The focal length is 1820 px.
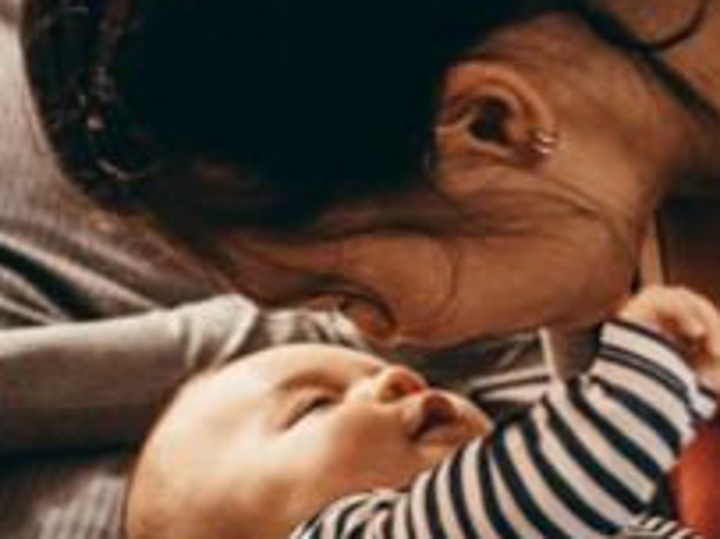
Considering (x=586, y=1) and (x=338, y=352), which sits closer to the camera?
(x=586, y=1)

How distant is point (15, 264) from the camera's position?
1.19 metres

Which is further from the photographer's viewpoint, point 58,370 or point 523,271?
point 58,370

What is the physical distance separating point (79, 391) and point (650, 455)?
16.4 inches

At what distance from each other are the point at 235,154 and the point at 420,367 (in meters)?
0.41

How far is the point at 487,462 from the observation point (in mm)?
809

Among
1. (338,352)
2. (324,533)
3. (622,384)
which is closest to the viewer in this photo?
(622,384)

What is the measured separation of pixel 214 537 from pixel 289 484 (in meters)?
0.05

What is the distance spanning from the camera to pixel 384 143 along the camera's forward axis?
742 mm

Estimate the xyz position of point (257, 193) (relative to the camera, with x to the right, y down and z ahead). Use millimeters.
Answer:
(-43, -32, 762)

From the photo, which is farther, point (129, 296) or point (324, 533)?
point (129, 296)

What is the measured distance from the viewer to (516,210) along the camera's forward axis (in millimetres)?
794

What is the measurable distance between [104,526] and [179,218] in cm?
30

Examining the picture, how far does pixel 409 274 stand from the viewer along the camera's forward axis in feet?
2.65

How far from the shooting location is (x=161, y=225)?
81 centimetres

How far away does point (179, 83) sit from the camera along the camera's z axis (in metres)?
0.73

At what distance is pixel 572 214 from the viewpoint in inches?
31.7

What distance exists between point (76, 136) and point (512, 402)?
1.36ft

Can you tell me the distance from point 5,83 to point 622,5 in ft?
2.10

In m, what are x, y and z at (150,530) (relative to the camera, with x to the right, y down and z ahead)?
(-0.11, 0.14, 0.99)

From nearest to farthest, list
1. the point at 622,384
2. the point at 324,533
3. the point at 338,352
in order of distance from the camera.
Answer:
the point at 622,384, the point at 324,533, the point at 338,352

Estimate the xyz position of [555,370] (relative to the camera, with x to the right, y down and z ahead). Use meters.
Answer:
(0.11, 0.06, 1.02)

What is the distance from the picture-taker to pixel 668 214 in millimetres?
939
